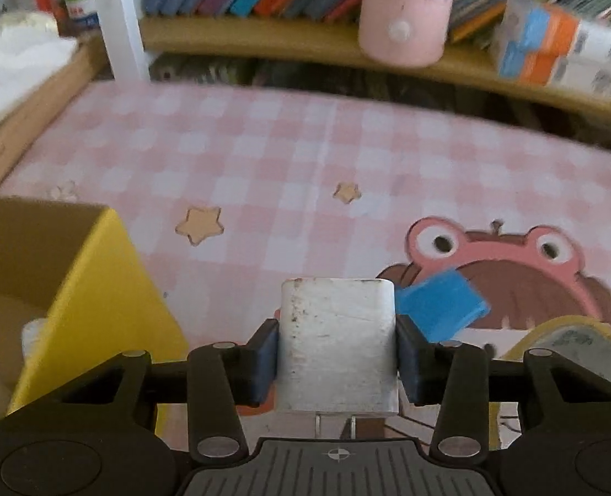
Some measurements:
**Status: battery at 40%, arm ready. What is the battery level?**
40%

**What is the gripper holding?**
A white block-shaped plug with metal prongs

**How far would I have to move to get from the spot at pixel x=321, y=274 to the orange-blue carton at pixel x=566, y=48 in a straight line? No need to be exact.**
About 13 inches.

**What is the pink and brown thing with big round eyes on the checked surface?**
It is a printed cartoon character with frog-like eyes.

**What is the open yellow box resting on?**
The yellow box is on the pink and white checked surface.

